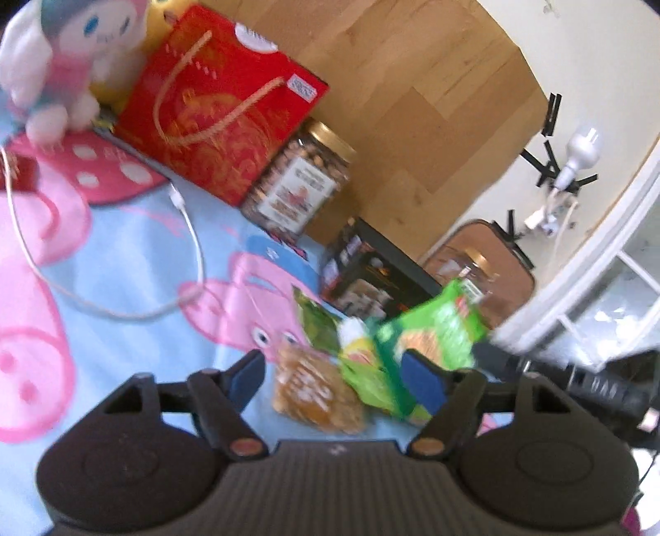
Let me know the depth of the point at x=202, y=109. Measure in centimeters. Reply in plain English.
Answer:
The range from the camera to the point at x=202, y=109 is 29.1cm.
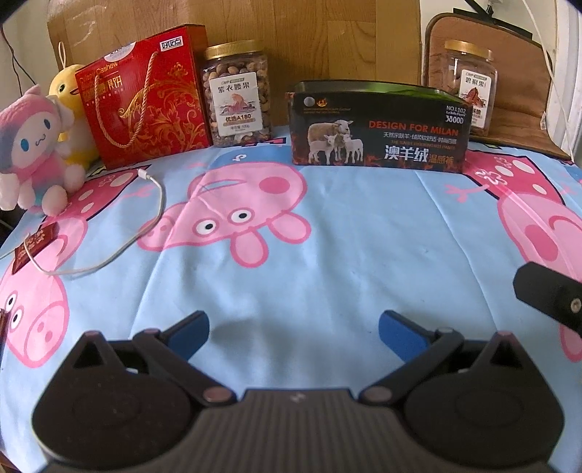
Let me know the depth of the point at x=227, y=273. Measure in centimeters. Reply in plain English.
Answer:
The range from the camera to the point at x=227, y=273 is 18.3cm.
